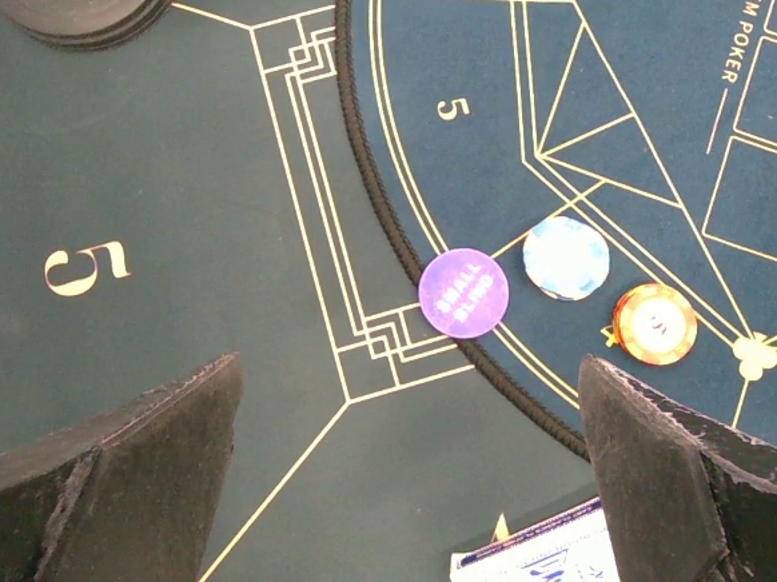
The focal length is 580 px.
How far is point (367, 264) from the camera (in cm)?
31.1
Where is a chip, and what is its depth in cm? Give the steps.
Pixel: (653, 315)
Opposite edges: (625, 294), (684, 354)
Size in the image = √((684 − 625)² + (354 − 294)²) = 84 px
Actual size ≈ 4.2 cm
Depth = focal length × actual size / size in the image = 580 × 4.2 / 84 = 29.0 cm
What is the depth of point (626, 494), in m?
0.111
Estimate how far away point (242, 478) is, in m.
0.298
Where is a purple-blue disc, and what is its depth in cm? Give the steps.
Pixel: (465, 288)
Opposite edges: (463, 248), (463, 338)
Size in the image = 338 − 248 = 90 px
Actual size ≈ 4.7 cm
Depth = focal length × actual size / size in the image = 580 × 4.7 / 90 = 30.3 cm
